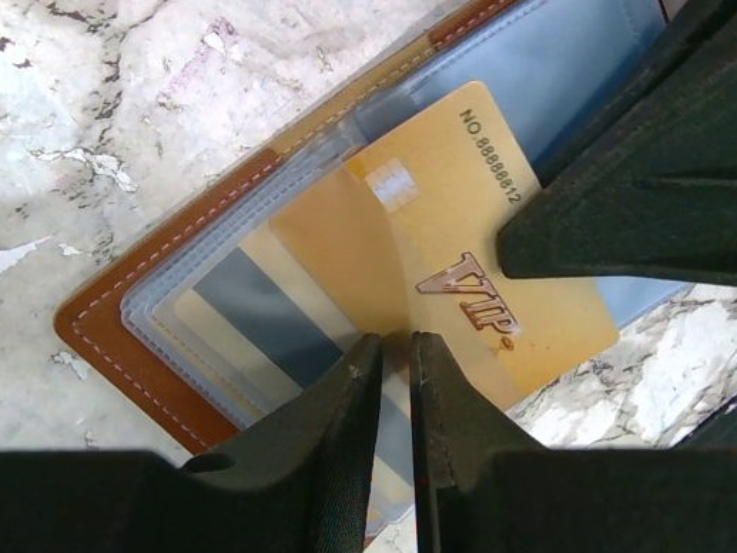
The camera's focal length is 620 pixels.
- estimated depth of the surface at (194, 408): 14.3 centimetres
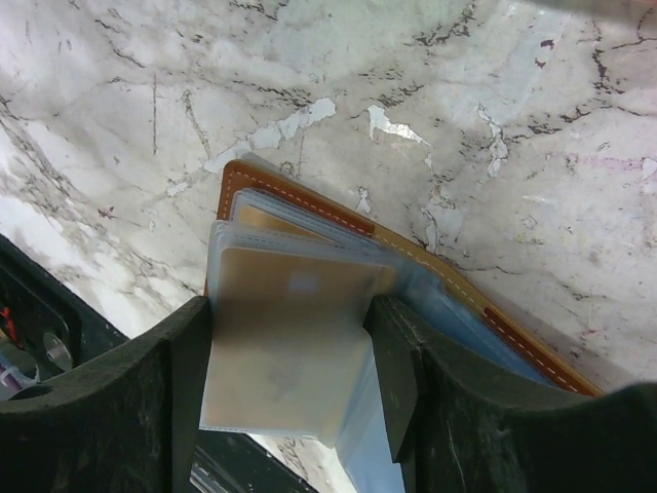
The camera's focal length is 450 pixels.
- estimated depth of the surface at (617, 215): 11.0 centimetres
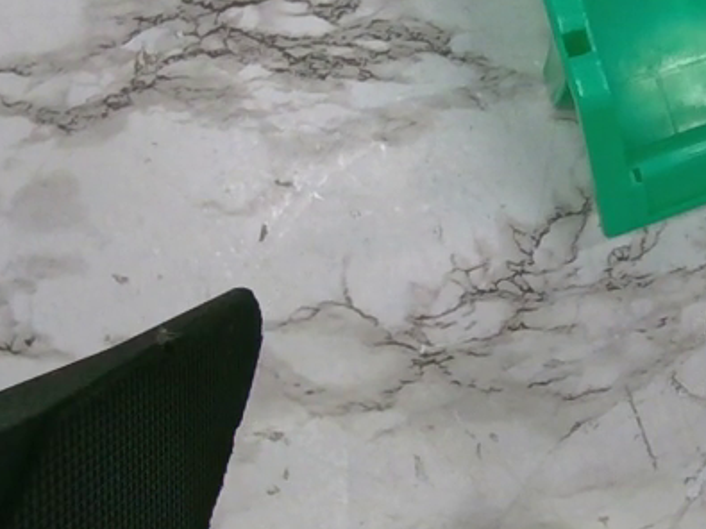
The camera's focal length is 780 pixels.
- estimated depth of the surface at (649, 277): 27.0 centimetres
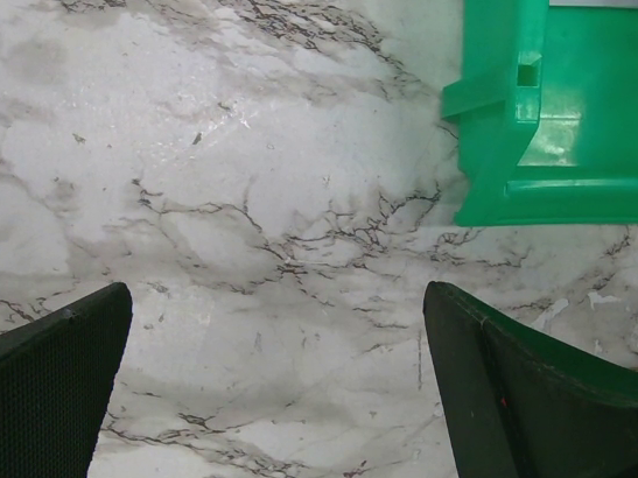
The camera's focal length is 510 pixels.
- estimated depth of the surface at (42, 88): 22.8 centimetres
